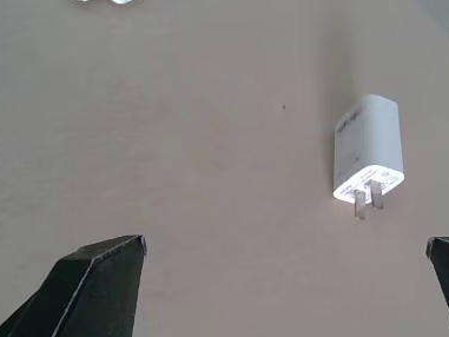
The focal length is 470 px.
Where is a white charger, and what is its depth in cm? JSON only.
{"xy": [370, 153], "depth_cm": 23.8}
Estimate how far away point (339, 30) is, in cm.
34.6
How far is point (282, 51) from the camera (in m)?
0.308
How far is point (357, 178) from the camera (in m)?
0.246
